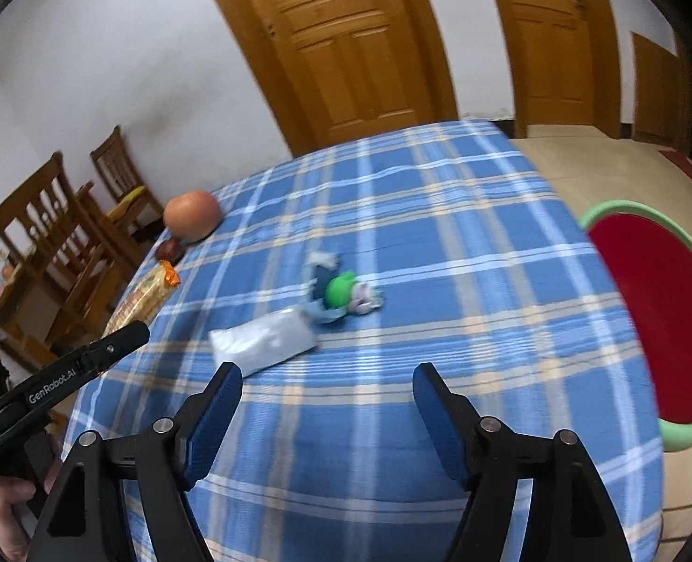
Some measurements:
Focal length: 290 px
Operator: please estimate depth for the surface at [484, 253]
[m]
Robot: Depth: 0.189m.
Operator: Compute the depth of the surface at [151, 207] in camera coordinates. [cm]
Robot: Roughly 169.5cm.
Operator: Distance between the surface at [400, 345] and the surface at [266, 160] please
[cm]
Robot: Around 166.2cm, point to point.
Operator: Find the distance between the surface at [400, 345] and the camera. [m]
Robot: About 0.166m.
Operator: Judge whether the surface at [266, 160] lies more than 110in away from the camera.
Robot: No.
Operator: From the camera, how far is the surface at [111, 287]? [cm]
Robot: I'd estimate 85.0cm.
